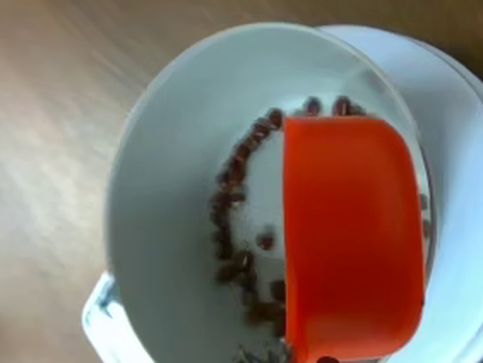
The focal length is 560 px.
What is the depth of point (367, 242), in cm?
10.7
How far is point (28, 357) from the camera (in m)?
0.34
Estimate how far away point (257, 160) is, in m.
0.22
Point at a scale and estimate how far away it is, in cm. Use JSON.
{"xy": [473, 148], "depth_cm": 18.5}
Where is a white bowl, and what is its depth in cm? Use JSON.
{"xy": [264, 64], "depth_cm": 19.6}
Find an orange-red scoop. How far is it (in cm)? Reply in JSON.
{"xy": [355, 274], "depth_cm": 10.6}
